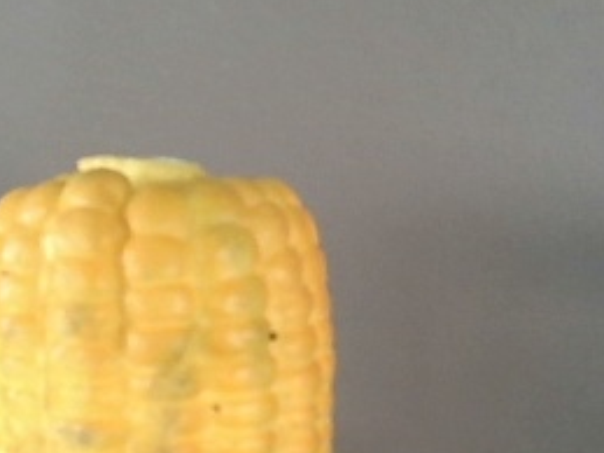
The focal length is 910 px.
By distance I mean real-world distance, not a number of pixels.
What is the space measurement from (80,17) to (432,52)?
0.377ft

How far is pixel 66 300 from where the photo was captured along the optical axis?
0.324 ft

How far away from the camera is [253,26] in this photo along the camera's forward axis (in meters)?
0.301

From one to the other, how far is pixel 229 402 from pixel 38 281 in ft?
0.086

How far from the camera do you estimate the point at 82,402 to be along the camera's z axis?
99 millimetres

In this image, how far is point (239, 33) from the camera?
30.1 centimetres

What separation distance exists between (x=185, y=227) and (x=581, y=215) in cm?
23.5

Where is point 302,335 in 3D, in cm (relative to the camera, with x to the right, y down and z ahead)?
(0.0, 1.3, 10.8)

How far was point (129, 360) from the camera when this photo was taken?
0.099 metres

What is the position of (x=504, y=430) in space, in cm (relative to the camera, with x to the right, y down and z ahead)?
(7.3, 7.4, 32.7)

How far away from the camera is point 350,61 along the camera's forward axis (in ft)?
0.994

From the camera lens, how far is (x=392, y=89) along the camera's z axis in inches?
12.00

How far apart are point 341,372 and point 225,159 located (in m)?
0.086

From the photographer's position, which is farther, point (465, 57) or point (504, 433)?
point (504, 433)

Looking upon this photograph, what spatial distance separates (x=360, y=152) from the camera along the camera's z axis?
0.308m

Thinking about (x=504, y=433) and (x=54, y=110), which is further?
(x=504, y=433)

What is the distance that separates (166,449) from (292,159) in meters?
0.214

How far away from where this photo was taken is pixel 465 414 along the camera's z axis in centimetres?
32.6

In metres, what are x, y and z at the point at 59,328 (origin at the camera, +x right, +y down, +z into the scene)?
(-0.027, 0.011, 0.099)

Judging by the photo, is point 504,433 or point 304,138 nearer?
point 304,138
